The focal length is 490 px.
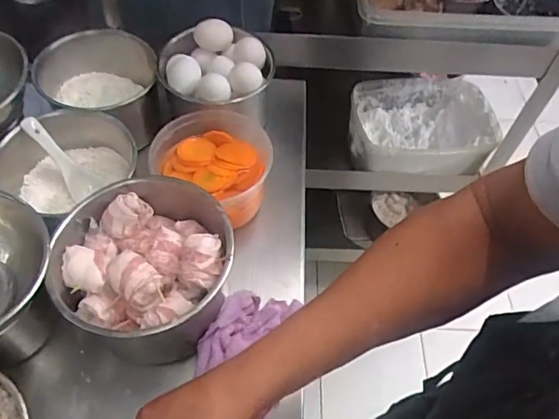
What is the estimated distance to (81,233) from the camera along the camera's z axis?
0.514 m

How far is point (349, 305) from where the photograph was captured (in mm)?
387

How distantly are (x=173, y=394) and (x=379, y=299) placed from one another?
18.2cm

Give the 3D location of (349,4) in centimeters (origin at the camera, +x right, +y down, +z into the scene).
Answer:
(13.3, -39.0, 92.8)

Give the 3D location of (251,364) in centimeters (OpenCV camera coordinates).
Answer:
(-2.1, 11.9, 37.4)

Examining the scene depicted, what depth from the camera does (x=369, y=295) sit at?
1.274 ft

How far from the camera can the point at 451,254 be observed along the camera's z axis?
0.384 metres

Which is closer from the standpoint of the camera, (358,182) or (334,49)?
(334,49)

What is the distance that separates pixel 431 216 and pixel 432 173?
657mm

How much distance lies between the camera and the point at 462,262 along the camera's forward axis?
1.261 feet

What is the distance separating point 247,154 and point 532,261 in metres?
0.358

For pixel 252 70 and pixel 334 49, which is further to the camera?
pixel 334 49

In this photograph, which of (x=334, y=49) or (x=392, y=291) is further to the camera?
(x=334, y=49)

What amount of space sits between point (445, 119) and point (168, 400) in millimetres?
927

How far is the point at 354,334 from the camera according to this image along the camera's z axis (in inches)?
15.16

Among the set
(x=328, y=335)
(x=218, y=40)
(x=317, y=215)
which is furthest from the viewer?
(x=317, y=215)

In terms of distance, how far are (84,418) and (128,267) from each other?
15.7 centimetres

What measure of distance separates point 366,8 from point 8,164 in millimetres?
528

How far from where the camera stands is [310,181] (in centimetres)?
102.7

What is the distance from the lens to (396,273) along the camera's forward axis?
387 mm

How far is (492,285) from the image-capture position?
38.7 cm

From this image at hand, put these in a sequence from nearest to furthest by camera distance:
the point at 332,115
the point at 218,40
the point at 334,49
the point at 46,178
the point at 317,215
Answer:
the point at 46,178 < the point at 218,40 < the point at 334,49 < the point at 332,115 < the point at 317,215

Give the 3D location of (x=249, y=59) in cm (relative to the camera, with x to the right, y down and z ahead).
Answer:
(-4.0, -20.4, 66.4)
